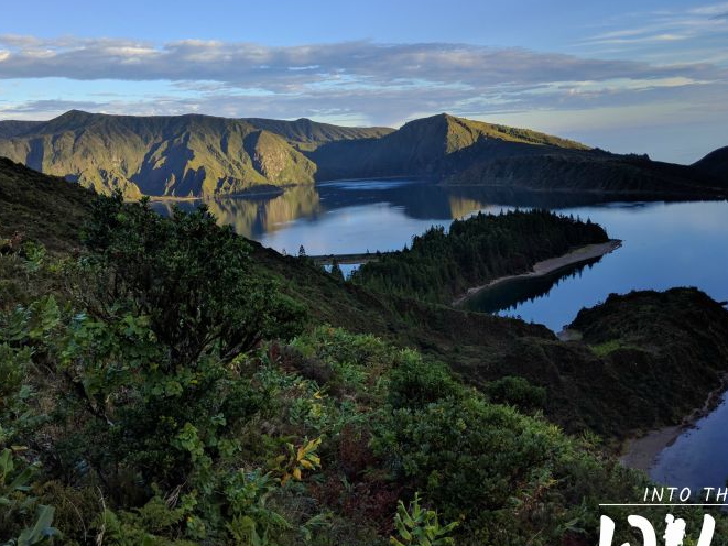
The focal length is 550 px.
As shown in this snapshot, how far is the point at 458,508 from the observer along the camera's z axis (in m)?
8.94

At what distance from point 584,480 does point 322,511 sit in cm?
620

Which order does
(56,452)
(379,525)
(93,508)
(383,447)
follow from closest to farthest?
(93,508), (56,452), (379,525), (383,447)

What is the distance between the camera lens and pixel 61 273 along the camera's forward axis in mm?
16693

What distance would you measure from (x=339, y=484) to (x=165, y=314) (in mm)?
4634

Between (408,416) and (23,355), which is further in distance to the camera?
(408,416)

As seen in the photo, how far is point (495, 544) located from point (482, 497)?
0.70 m

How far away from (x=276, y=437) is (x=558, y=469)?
21.2 feet

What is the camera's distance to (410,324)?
264 feet

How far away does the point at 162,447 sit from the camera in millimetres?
6658

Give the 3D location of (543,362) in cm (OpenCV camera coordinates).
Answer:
(1816, 911, 5755)

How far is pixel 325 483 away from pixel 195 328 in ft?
13.3

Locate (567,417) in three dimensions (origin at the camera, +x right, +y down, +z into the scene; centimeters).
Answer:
(1829, 1305, 5131)

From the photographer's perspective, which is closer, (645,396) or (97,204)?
(97,204)

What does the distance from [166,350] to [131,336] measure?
1.54 ft

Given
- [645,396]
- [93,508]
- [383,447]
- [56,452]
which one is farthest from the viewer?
[645,396]

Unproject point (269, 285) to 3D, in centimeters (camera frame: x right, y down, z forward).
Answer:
(-135, 18, 774)

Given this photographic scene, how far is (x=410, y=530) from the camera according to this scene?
8735 millimetres

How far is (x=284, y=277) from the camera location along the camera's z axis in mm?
67453

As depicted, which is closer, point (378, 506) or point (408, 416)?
point (378, 506)

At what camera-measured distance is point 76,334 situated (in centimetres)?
637

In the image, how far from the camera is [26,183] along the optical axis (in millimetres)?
42893

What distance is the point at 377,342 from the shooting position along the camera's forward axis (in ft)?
86.1
